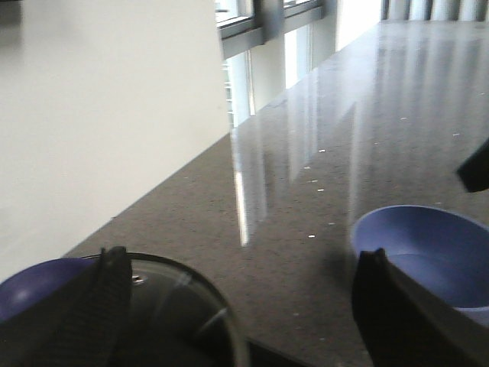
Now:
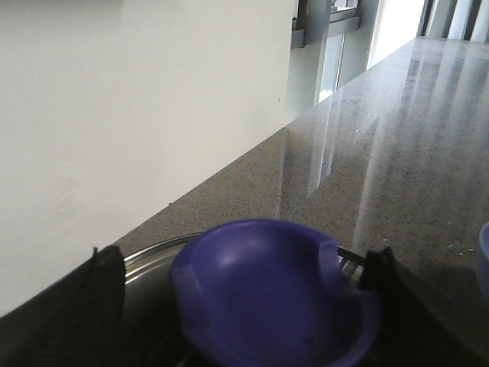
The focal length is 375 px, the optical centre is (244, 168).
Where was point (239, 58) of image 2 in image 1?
[167, 78]
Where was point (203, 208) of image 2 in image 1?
[142, 219]
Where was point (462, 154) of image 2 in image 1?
[391, 142]
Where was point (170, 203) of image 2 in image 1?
[112, 217]
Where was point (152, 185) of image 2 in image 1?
[89, 204]
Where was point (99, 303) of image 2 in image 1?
on the gripper
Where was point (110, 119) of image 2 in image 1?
[33, 154]
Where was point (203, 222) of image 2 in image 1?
[140, 233]
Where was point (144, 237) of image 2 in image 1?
[83, 252]
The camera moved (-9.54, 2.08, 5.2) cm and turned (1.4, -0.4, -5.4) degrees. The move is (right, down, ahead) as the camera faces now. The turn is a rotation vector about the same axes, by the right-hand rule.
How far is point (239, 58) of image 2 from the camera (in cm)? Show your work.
In image 1: (167, 78)
Lens distortion: small
With the camera's turn undone = (167, 78) rotated by (-1.4, 0.4, 5.4) degrees = (178, 81)
Parallax in x = 178 - 239 = -61 px
Pixels from centre = 178 - 244 = -66 px
Depth = (focal length * move right - pixels from centre * move ahead) / parallax = (375 * (-9.54) - (-66) * 5.2) / (-61) = (-3577.5 - (-343.2)) / (-61) = -3234.3 / (-61) = 53.0 cm
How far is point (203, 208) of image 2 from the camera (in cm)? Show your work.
In image 1: (142, 219)
Lens distortion: small
With the camera's turn undone = (142, 219) rotated by (-1.4, 0.4, 5.4) degrees = (140, 219)
Parallax in x = 140 - 203 = -63 px
Pixels from centre = 140 - 244 = -104 px
Depth = (focal length * move right - pixels from centre * move ahead) / parallax = (375 * (-9.54) - (-104) * 5.2) / (-63) = (-3577.5 - (-540.8)) / (-63) = -3036.7 / (-63) = 48.2 cm
